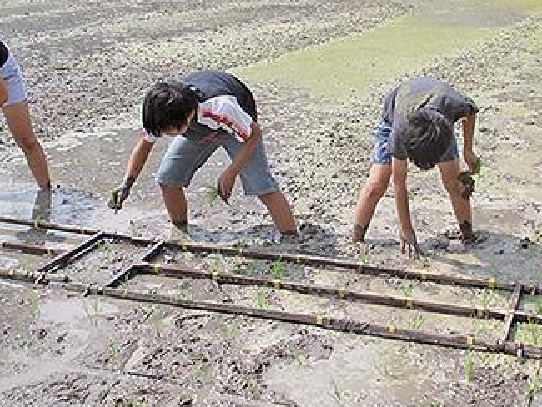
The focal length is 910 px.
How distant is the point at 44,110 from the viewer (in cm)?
893

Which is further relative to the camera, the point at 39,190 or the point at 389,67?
the point at 389,67

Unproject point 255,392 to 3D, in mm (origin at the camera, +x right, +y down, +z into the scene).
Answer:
(-61, 776, 3743)

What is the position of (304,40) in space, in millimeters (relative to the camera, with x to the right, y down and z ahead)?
(474, -2301, 12866)

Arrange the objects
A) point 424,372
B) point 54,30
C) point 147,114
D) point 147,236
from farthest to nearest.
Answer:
point 54,30, point 147,236, point 147,114, point 424,372

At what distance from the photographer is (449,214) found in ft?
18.9

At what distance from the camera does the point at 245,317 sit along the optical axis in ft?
14.4

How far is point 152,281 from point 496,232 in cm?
205

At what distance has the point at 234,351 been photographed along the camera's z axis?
13.4 ft

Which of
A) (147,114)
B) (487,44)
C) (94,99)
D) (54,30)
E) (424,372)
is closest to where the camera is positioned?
(424,372)

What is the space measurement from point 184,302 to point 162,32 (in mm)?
10182

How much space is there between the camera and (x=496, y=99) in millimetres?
8894

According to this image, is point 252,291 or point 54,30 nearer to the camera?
point 252,291

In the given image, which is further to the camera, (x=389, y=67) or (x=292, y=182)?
(x=389, y=67)

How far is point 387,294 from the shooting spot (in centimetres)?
460

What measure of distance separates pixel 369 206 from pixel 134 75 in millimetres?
5955

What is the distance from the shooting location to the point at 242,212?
19.5 ft

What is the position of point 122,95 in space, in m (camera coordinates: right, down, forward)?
(-1.54, -1.12, 9.50)

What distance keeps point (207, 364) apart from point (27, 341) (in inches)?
35.3

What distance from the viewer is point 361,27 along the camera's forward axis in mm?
14172

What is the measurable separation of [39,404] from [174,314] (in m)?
0.93

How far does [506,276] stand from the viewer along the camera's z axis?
4751mm

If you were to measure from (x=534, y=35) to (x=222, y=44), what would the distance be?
4.46 m
